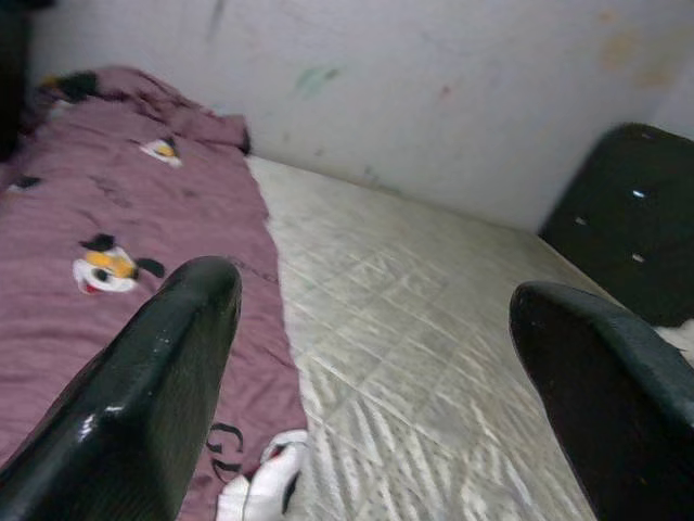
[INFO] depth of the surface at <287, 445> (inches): 18
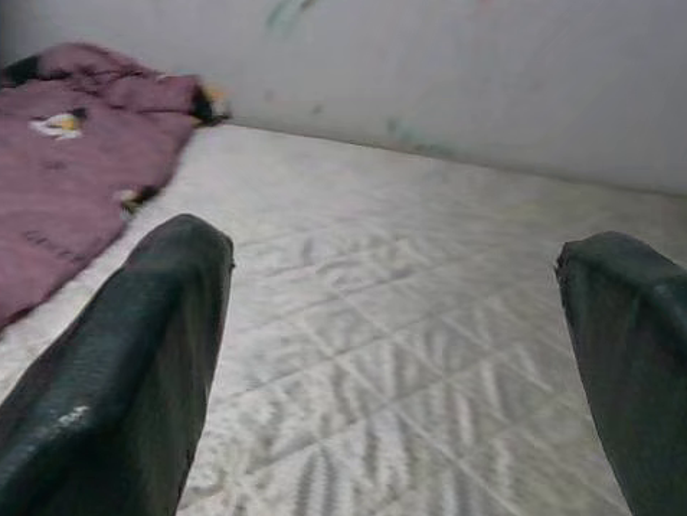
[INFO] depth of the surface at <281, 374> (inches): 28
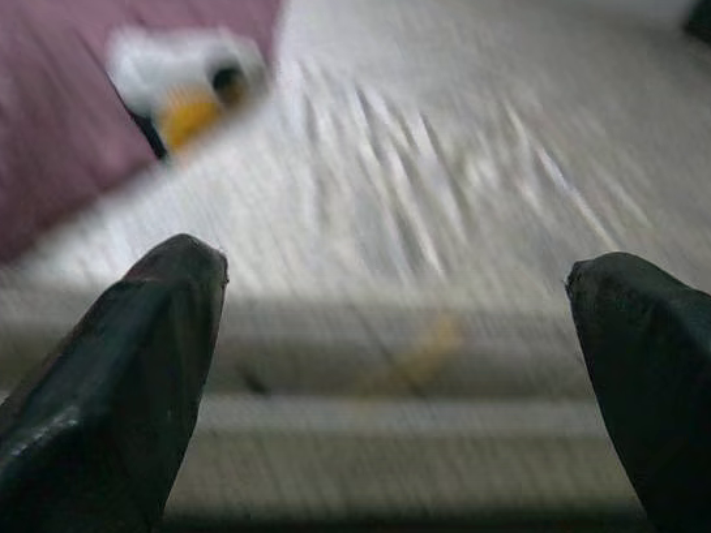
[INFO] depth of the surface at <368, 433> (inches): 15
